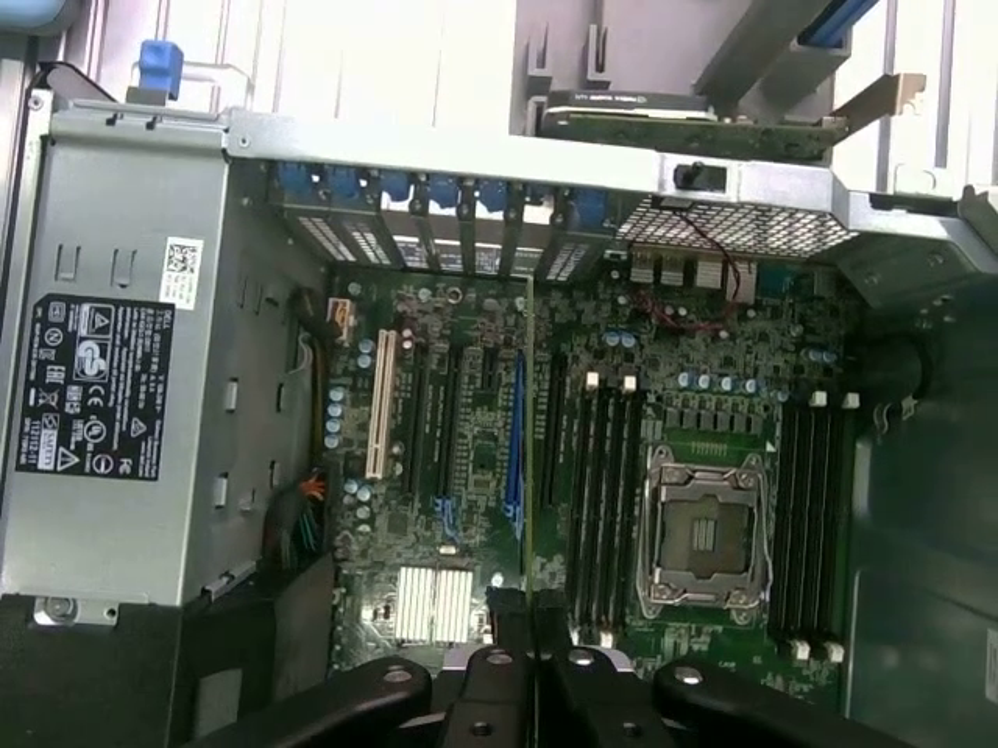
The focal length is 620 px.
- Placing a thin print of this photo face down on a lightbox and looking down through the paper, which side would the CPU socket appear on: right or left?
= left
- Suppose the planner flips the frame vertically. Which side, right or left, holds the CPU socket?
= right
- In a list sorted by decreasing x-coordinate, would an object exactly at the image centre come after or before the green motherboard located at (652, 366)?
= after
